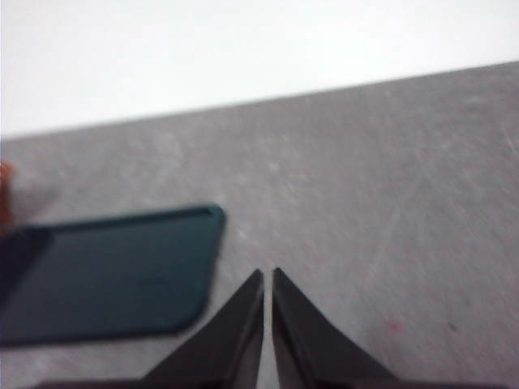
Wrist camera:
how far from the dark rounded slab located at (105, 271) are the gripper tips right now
~27.4 centimeters
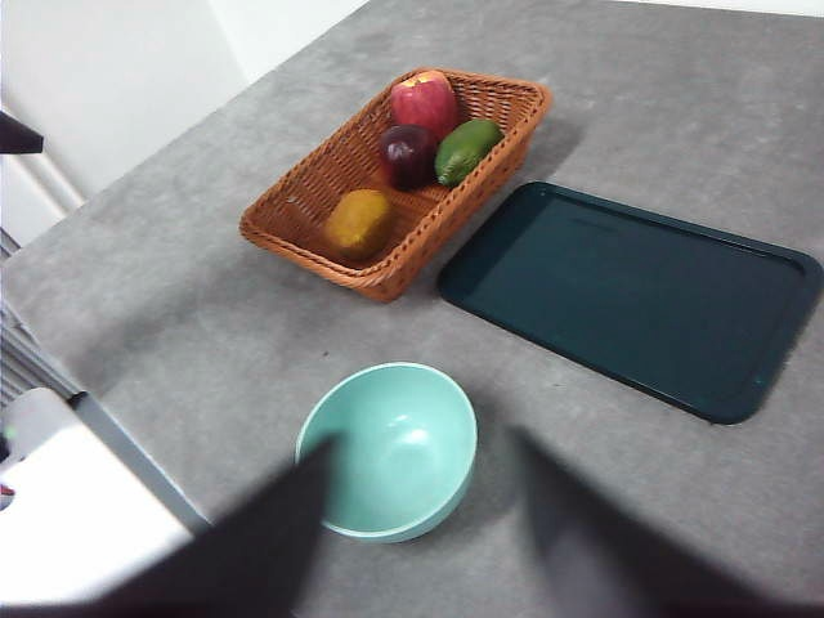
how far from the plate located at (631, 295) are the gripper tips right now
~37.2 centimeters
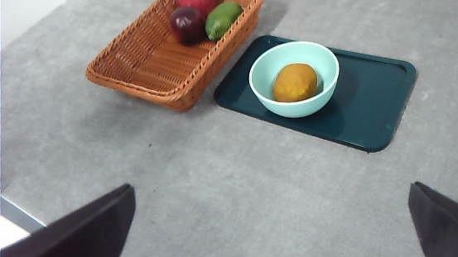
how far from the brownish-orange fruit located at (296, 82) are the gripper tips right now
~37.5 centimeters
